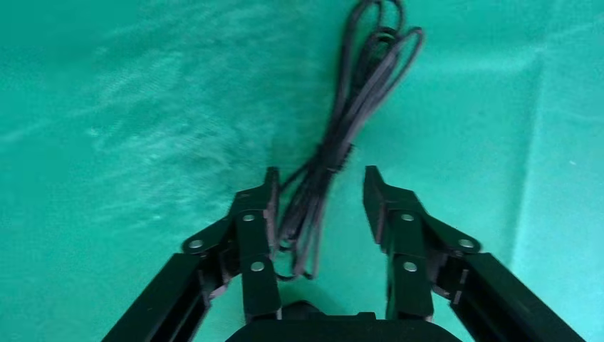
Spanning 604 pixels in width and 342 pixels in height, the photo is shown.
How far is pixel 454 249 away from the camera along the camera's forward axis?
0.106 m

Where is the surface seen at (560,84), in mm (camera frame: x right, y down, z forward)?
(140, -49, 167)

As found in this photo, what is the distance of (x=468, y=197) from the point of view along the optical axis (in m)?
0.183

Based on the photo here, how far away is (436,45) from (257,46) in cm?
9.1

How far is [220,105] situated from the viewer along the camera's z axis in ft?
0.527

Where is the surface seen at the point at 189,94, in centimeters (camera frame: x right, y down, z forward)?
(-5.8, -4.0, 15.7)

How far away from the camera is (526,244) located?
0.194 metres

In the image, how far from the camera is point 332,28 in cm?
15.4

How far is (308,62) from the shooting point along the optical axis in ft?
0.519

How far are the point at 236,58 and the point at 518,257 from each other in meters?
0.207

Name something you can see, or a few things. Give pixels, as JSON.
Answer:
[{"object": "thin looped cable", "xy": [335, 153]}]

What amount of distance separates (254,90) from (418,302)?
12.4 centimetres

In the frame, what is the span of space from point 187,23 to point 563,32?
7.44 inches

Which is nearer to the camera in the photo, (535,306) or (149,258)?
(535,306)

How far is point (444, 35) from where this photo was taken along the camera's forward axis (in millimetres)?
157

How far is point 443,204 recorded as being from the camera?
183 mm

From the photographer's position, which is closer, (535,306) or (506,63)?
(535,306)

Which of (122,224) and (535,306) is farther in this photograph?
(122,224)
